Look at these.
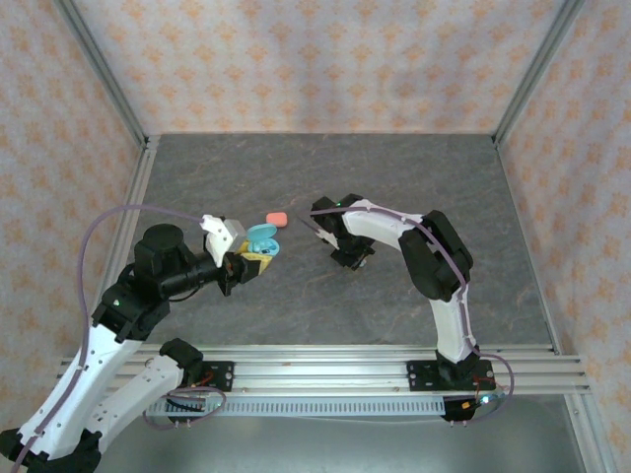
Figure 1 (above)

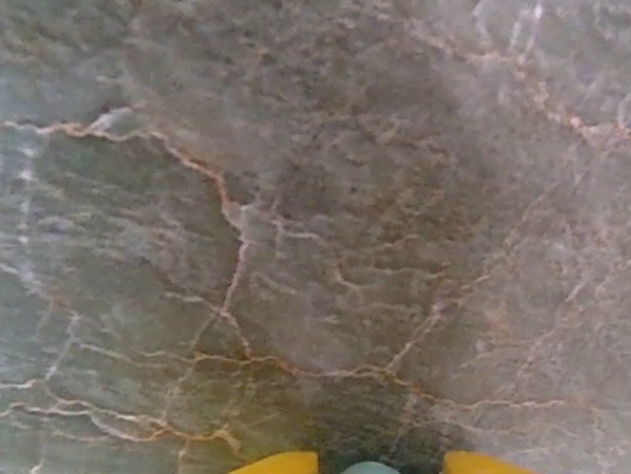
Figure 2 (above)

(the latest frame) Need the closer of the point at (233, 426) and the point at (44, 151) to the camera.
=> point at (44, 151)
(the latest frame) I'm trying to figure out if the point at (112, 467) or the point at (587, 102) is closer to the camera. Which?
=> point at (587, 102)
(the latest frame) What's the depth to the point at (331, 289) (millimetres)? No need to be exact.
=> 78
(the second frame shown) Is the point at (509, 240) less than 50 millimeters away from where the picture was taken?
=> no
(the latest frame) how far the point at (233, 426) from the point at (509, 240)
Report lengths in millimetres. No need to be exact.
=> 42
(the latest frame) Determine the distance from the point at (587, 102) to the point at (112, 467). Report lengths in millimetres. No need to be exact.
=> 72
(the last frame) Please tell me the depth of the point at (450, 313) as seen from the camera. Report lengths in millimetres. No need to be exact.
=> 82
